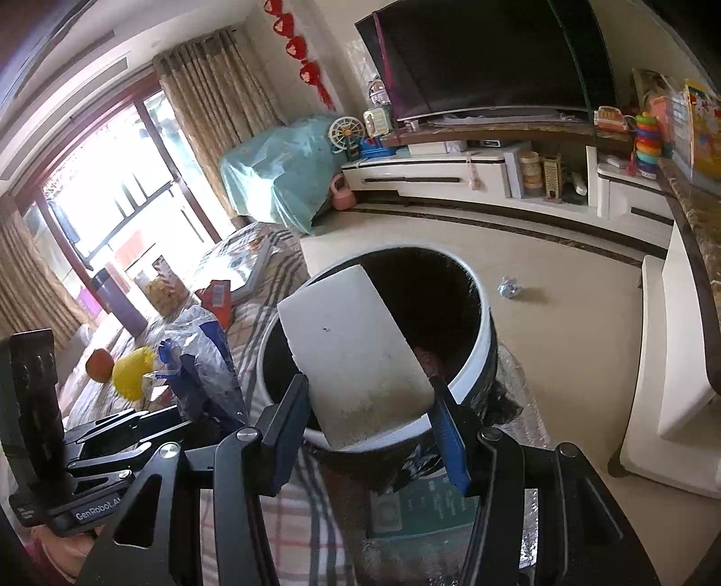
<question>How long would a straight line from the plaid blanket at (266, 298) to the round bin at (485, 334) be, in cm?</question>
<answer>29.6 cm.</answer>
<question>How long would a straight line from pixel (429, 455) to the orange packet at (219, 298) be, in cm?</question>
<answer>31.6 cm.</answer>
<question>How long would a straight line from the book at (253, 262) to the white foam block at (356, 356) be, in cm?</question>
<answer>37.5 cm.</answer>
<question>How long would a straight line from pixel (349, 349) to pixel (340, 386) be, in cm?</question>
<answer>1.6 cm.</answer>
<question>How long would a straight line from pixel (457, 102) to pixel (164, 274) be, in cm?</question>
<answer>140.0 cm.</answer>
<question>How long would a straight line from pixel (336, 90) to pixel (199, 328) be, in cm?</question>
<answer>209.2 cm.</answer>
